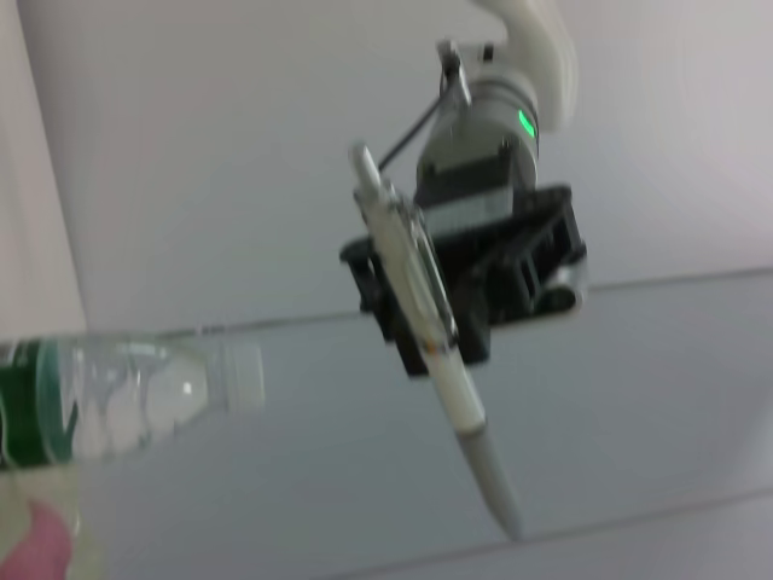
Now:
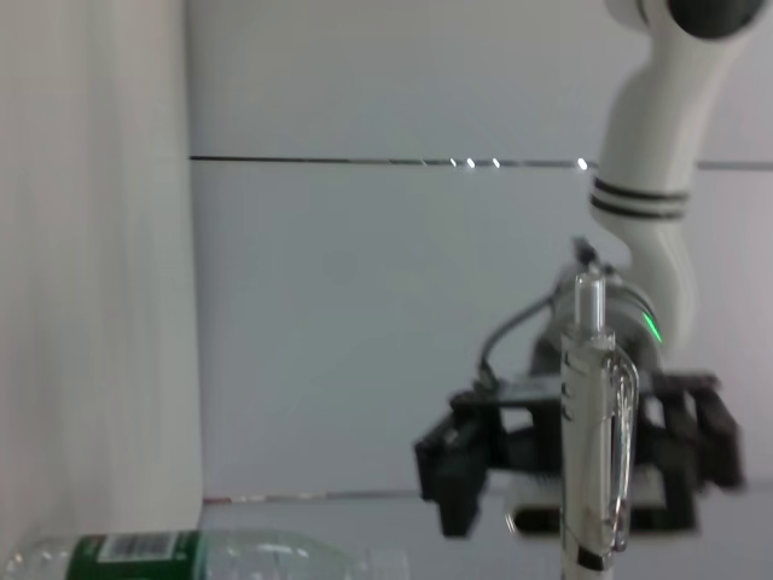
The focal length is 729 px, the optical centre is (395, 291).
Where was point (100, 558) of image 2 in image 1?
out of view
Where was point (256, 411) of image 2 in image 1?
[141, 250]
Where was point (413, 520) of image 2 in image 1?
[310, 344]
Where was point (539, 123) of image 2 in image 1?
out of view
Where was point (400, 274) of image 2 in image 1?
[278, 98]
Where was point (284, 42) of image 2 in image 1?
out of view
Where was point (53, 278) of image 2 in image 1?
out of view
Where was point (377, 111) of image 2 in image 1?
out of view
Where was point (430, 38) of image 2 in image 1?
out of view
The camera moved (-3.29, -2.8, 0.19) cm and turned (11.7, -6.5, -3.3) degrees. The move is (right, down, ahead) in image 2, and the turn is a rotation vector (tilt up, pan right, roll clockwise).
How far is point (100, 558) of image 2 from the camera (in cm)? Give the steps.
Same point in image 1: out of view, so can't triangulate
Depth ≈ 32.0 cm
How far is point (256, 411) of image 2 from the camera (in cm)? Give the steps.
Same point in image 1: (141, 250)
Lens distortion: small
Corrected for the turn = (141, 250) rotated by (-11.7, 6.5, 3.3) degrees = (228, 387)
Shift in x = 228 - 256 = -28 px
Pixels from centre = 228 - 395 = -167 px
Depth = (focal length × move right - pixels from centre × move ahead) / shift = (729 × (-3.29) - (-167) × 0.19) / (-28) = (-2398.41 - (-31.73)) / (-28) = -2366.68 / (-28) = 84.5 cm
